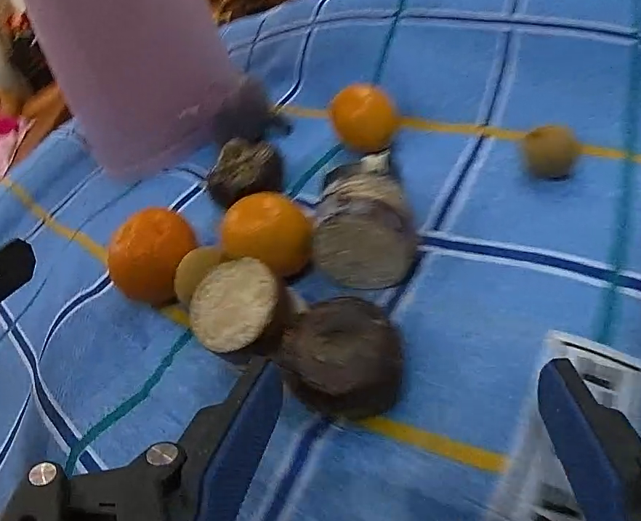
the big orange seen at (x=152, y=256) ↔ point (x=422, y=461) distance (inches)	6
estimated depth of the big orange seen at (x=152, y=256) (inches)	8
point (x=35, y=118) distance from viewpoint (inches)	97
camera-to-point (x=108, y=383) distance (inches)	7
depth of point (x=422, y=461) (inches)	5
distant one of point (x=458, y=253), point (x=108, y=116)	point (x=108, y=116)
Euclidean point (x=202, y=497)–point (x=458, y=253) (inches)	5
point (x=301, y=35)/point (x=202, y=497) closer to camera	point (x=202, y=497)
